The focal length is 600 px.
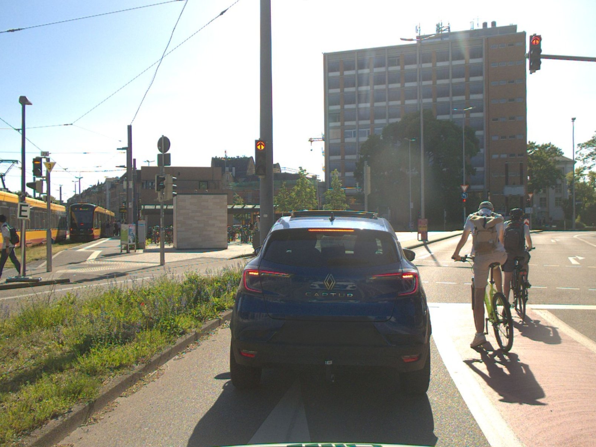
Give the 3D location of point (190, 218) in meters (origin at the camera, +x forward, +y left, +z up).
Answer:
(32.16, 5.72, 0.27)

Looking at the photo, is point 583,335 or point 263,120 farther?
point 263,120

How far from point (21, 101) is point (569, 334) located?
14132 mm

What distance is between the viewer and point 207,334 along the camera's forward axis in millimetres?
7892

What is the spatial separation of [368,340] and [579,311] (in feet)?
22.6

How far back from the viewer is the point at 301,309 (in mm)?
4926

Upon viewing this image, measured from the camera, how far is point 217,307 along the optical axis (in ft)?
30.1

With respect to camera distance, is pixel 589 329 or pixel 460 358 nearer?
pixel 460 358

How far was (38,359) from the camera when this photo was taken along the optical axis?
19.8ft

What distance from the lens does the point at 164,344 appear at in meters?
6.75

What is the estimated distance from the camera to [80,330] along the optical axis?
707 cm

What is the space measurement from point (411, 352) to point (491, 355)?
2673 millimetres

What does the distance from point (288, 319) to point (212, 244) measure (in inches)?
1097

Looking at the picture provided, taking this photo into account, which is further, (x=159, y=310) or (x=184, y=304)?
(x=184, y=304)

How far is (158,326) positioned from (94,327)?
74 cm

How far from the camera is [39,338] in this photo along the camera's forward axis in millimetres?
6734

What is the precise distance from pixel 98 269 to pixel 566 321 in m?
15.4

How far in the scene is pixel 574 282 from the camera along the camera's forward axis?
14887mm

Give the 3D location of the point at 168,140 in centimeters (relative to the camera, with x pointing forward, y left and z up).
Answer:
(2234, 480, 295)

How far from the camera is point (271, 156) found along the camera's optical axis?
1438 centimetres

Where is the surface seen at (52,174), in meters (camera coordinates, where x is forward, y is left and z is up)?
(21.45, 8.74, 1.68)

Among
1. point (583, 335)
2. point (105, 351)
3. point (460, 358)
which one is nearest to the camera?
point (105, 351)

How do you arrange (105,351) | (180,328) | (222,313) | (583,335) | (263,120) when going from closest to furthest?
(105,351) → (180,328) → (583,335) → (222,313) → (263,120)
